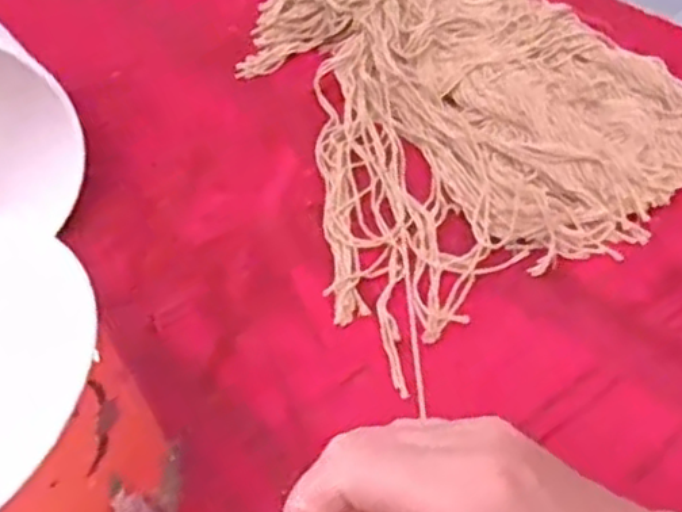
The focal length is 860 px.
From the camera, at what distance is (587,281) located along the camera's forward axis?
0.464m

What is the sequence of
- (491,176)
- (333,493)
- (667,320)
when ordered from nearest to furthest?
(333,493) → (667,320) → (491,176)

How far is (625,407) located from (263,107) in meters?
0.332

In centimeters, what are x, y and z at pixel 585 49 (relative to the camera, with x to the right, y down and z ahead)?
(15.9, -13.5, 54.3)

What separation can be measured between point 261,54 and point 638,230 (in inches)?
12.58

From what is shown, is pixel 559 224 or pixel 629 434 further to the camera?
pixel 559 224

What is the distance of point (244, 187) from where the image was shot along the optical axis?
23.01 inches

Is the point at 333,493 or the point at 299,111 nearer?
the point at 333,493

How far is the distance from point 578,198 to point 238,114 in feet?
0.859

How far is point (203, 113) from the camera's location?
635 mm

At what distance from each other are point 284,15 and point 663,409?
1.316ft

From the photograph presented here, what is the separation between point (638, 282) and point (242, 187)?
267 mm

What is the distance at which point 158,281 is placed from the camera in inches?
21.94

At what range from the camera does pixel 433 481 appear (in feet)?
0.860

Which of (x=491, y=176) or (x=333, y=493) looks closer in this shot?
(x=333, y=493)

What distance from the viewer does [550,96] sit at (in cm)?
52.3

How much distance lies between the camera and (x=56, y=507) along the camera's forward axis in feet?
1.121

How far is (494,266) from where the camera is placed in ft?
1.562

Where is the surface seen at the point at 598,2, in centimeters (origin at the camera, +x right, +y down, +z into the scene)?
(19.1, -18.9, 61.3)

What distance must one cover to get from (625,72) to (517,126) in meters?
0.079

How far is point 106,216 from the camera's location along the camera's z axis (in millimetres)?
589

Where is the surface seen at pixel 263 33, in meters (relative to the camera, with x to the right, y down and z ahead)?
(-0.059, -0.171, 0.655)

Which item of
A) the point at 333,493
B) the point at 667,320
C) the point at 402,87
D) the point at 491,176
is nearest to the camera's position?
the point at 333,493
